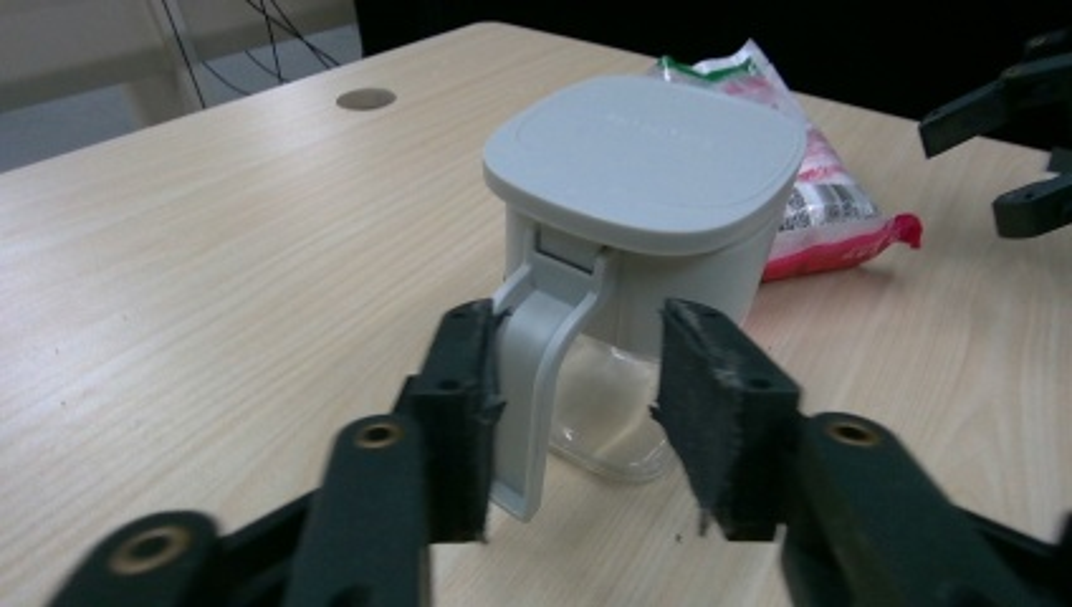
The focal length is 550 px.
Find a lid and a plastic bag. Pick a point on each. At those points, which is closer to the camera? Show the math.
Lid: at (648, 163), depth ≈ 14.0 cm
Plastic bag: at (835, 233), depth ≈ 25.0 cm
Comparison: 14.0 < 25.0
Answer: lid
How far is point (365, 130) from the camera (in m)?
0.417
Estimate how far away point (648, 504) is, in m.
0.192
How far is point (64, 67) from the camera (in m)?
1.239
